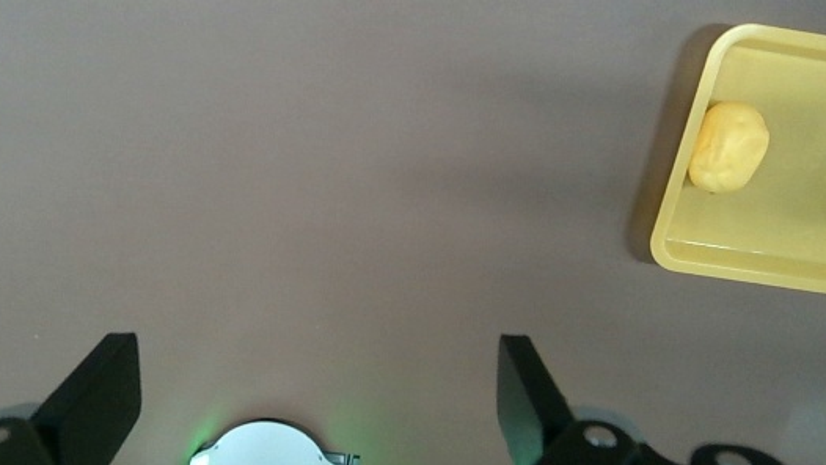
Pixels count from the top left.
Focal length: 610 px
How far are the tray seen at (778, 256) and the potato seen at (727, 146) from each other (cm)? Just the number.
17.4

